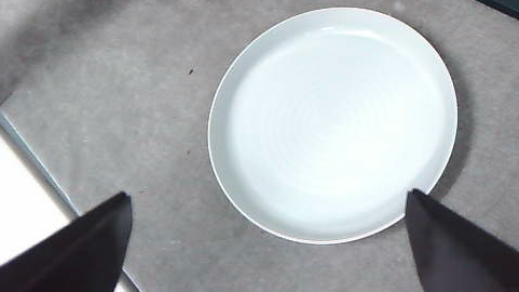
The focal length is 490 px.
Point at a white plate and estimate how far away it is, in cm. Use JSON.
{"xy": [332, 115], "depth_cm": 37.1}
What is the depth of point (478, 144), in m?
0.330
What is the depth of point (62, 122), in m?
0.466
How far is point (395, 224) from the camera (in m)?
0.326
